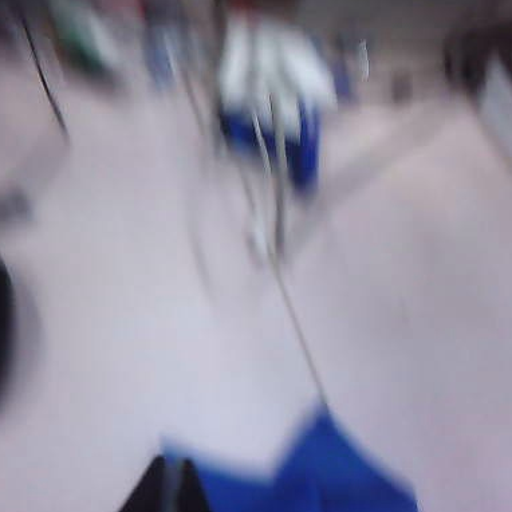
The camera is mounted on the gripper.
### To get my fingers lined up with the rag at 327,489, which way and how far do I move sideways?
6.5 cm to the right

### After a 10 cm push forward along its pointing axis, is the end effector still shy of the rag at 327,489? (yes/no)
yes

